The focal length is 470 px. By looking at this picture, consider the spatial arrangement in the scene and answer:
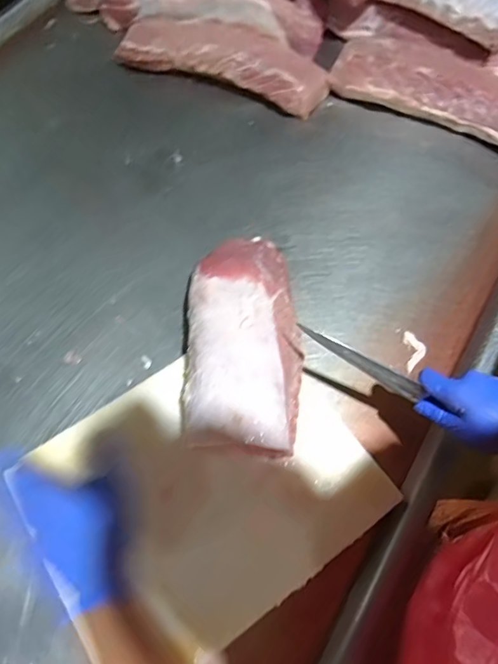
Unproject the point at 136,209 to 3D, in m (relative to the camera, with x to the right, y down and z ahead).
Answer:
(-0.187, -0.203, 0.783)

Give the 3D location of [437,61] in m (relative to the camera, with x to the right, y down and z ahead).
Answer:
(0.334, -0.477, 0.836)

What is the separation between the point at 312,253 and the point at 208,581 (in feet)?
1.57

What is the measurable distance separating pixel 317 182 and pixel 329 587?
633 mm

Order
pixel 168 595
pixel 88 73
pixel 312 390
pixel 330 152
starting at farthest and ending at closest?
pixel 88 73 → pixel 330 152 → pixel 312 390 → pixel 168 595

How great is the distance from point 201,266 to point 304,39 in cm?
52.2

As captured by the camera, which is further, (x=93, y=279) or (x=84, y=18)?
(x=84, y=18)

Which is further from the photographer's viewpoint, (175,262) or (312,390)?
(175,262)

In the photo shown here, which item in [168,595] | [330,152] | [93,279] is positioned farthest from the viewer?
[330,152]

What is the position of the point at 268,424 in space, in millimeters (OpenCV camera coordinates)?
(22, 104, 529)

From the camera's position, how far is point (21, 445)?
0.62m

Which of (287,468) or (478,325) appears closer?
(287,468)

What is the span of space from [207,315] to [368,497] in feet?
0.94

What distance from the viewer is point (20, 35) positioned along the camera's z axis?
0.97 m

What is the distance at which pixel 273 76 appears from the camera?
33.11 inches

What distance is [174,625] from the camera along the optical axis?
495 millimetres

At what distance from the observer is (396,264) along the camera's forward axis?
0.73m

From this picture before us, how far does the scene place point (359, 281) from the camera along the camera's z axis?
2.356 ft

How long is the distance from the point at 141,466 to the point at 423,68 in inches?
31.13

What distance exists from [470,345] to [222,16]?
0.74m

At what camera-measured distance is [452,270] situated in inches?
28.38

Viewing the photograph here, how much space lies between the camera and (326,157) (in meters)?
0.80

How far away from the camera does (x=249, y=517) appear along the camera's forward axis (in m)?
0.55
